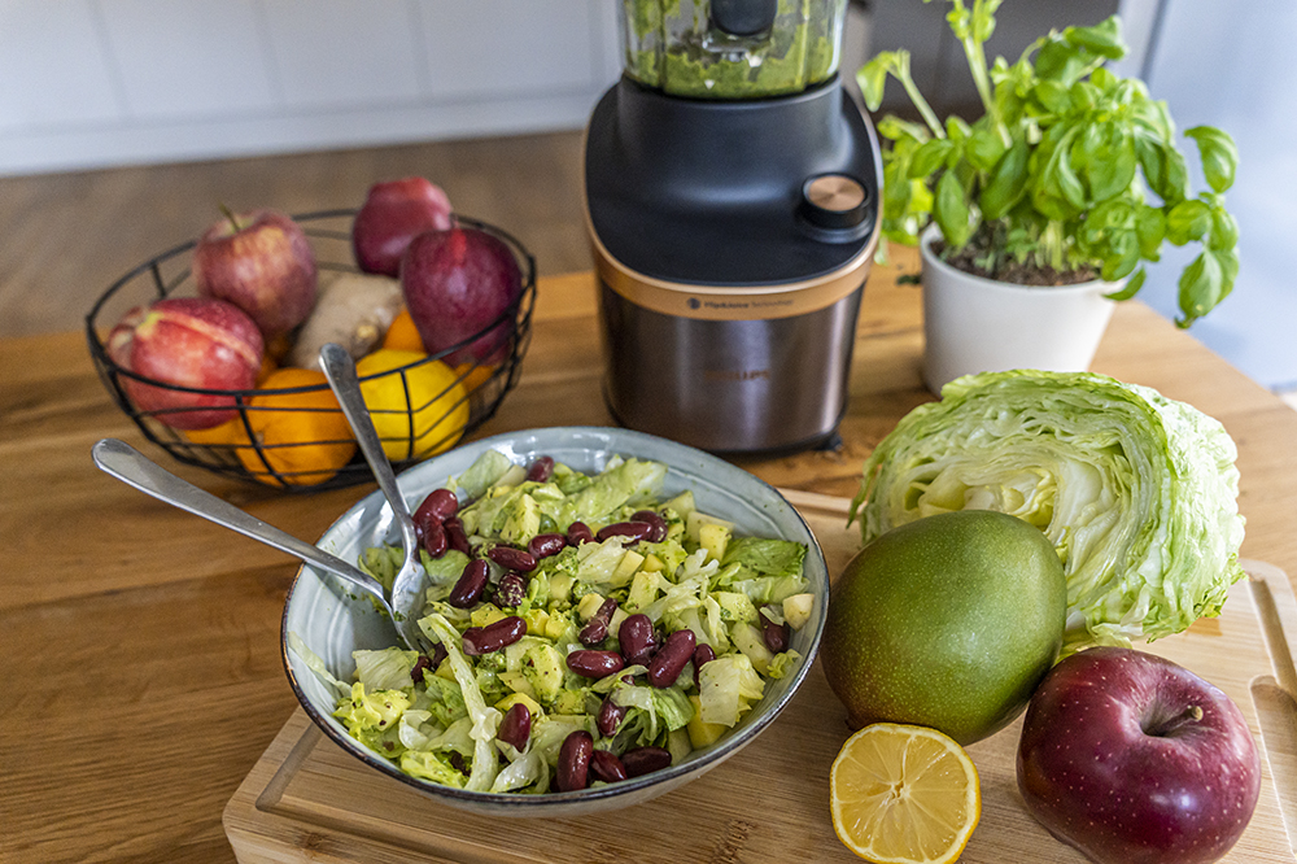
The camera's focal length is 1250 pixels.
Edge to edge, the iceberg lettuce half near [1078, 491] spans 16.6 cm.
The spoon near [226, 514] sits 54.4 cm from the camera.
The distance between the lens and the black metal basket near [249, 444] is 67.1 cm.
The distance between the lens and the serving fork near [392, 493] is 59.1 cm.
